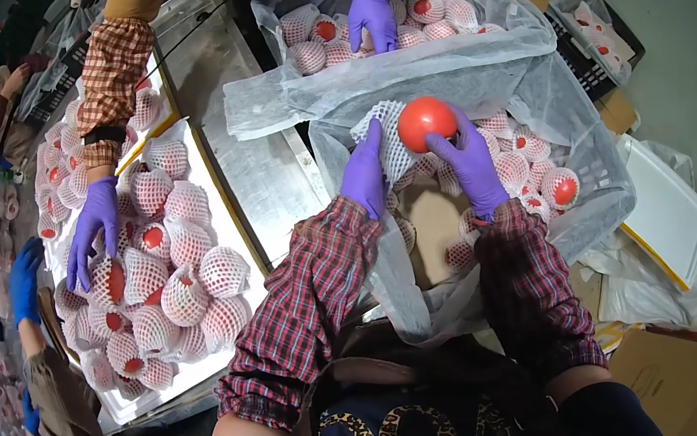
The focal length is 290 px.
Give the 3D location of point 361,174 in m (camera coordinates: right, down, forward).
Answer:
(0.014, -0.047, 0.319)

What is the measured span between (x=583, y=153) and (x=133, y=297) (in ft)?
2.68

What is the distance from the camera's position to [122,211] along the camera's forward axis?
417mm

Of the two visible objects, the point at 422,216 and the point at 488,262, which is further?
the point at 422,216

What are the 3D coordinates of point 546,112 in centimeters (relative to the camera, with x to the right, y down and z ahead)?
(38.3, -21.5, 45.4)

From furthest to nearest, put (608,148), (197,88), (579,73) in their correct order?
(579,73) > (197,88) > (608,148)

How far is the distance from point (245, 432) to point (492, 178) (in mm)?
367

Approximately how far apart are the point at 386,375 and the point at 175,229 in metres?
0.38

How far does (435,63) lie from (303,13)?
324 mm

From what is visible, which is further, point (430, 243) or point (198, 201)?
point (430, 243)

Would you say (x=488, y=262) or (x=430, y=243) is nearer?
(x=488, y=262)

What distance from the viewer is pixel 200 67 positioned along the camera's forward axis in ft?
1.99

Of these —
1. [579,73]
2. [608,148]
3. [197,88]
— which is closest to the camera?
[608,148]

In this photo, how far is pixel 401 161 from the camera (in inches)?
15.24

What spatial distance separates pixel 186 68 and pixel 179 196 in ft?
1.38

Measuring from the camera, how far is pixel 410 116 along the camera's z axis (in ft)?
1.05

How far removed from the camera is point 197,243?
0.44 m

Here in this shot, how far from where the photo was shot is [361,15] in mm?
404

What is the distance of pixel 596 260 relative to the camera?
107.8 centimetres

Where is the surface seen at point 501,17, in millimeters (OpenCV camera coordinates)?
(314, -439, 459)

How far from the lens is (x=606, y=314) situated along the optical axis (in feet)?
3.76

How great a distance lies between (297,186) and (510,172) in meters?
0.42

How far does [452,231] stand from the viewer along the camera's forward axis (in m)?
0.63
